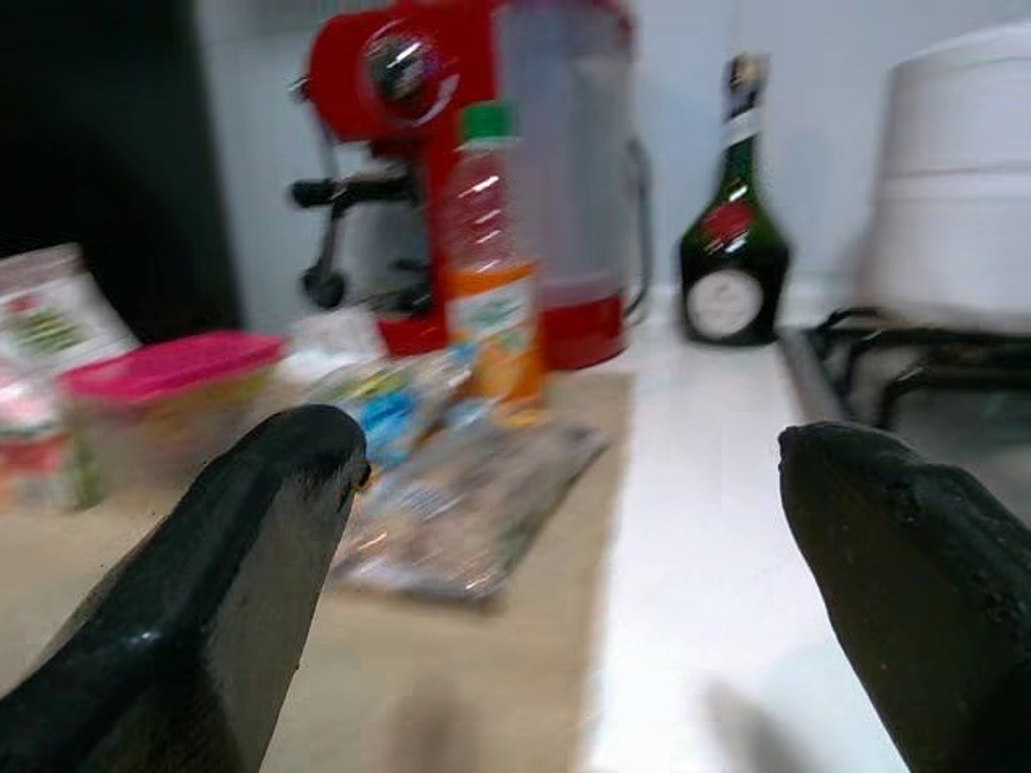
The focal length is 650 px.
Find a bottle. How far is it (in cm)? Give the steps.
Pixel: (492, 269)
Edge pixels: (448, 257), (527, 252)
Size in pixels = sqrt((527 - 448)**2 + (257 - 252)**2) = 79 px
Physical size ~ 4.6 cm
Distance = focal length * physical size / size in pixels = 650 * 4.6 / 79 = 37.8 cm
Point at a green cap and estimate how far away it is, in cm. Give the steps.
Pixel: (485, 119)
Edge pixels: (461, 122), (514, 122)
Size in pixels = 514 - 461 = 53 px
Physical size ~ 3.0 cm
Distance = focal length * physical size / size in pixels = 650 * 3.0 / 53 = 36.8 cm
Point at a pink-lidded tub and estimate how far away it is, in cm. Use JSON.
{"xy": [158, 409], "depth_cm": 27.2}
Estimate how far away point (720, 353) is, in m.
0.528
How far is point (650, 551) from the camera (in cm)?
24.1
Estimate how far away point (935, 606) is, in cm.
6.6
